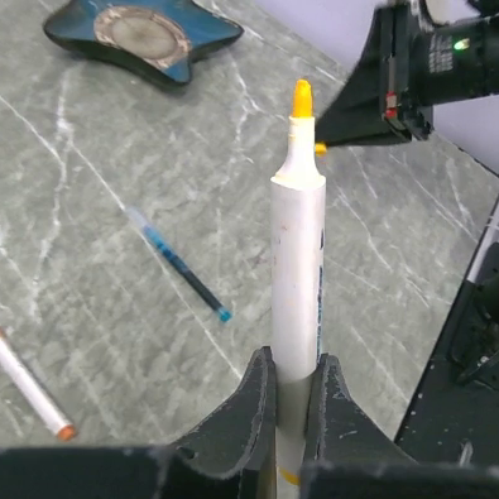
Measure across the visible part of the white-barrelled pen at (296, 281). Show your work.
Physical span ~ 1.2 cm
Edges: (272, 281), (321, 281)
Span in pixels = 321 - 272 = 49 px
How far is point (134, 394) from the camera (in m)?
0.388
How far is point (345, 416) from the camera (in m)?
0.094
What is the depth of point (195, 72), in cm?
58.5
